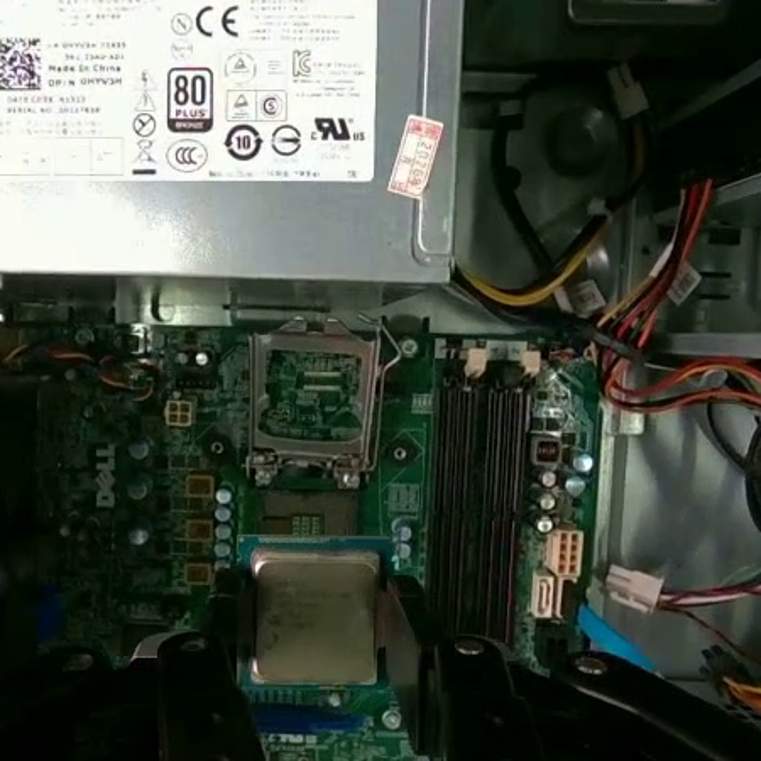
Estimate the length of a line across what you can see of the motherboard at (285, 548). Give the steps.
Actual size ≈ 21.7 cm
Edge pixels: (56, 548), (587, 548)
Size in pixels = 587 - 56 = 531 px
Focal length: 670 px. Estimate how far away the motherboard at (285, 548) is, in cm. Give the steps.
Depth = focal length × actual size / size in pixels = 670 × 21.7 / 531 = 27.4 cm
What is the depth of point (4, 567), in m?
0.22
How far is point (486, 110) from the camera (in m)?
0.27
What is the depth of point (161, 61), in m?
0.13
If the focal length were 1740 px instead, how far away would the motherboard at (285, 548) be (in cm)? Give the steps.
Depth = focal length × actual size / size in pixels = 1740 × 21.7 / 531 = 71.1 cm
